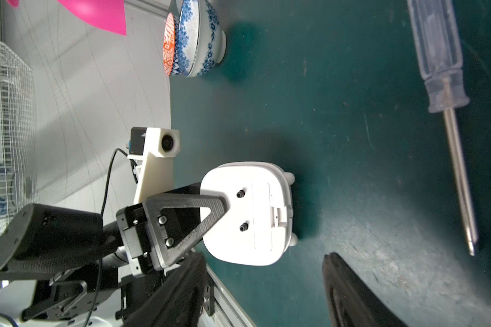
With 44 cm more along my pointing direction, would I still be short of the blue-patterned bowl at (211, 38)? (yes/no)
no

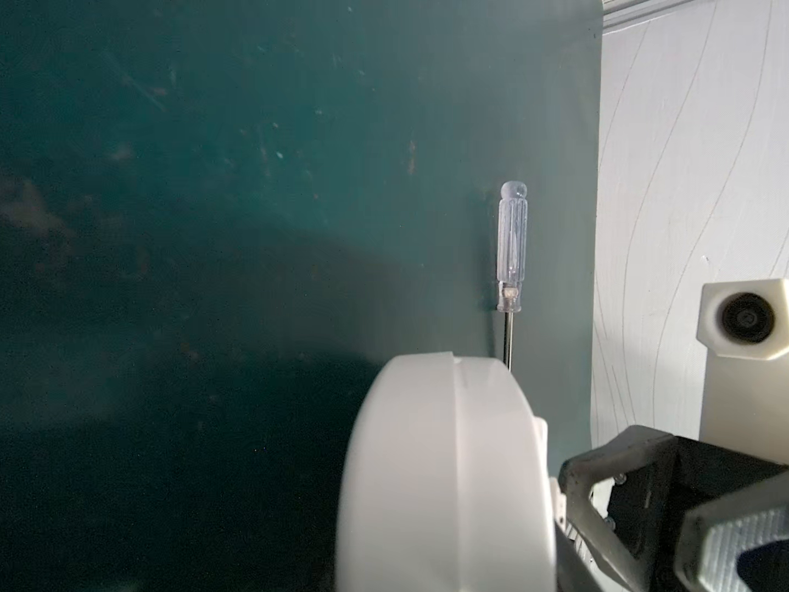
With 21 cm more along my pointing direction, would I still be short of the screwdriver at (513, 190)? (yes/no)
no

